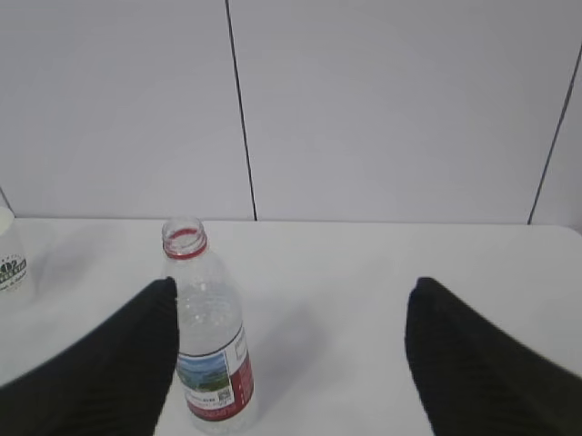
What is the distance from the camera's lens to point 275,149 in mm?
609

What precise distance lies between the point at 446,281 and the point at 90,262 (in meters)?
0.48

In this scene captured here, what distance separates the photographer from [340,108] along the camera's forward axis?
1.850 ft

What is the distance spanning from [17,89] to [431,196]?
0.57 metres

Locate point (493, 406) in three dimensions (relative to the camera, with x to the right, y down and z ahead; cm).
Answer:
(3.4, 3.4, 7.6)

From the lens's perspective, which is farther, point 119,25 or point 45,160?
point 45,160

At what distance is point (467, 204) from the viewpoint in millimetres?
636

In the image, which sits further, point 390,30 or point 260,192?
point 260,192

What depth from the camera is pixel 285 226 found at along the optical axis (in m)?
0.67

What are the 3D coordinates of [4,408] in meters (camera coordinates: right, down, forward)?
(-0.042, 0.030, 0.065)

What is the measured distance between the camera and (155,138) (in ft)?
2.02

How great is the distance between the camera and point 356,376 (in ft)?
1.52

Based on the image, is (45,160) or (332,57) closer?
(332,57)

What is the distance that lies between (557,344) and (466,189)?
224 mm

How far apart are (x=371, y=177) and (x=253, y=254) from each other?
198 mm

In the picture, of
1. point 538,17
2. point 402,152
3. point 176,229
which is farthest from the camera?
point 402,152

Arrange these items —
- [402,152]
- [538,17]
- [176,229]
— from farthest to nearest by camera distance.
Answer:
[402,152] → [538,17] → [176,229]

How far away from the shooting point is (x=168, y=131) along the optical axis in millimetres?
606

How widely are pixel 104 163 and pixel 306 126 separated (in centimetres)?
29.9

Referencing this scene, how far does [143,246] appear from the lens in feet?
2.14

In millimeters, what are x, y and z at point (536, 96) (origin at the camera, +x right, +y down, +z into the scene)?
(289, -124, 533)

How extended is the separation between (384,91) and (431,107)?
0.06 metres

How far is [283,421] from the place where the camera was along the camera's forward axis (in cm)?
42.9
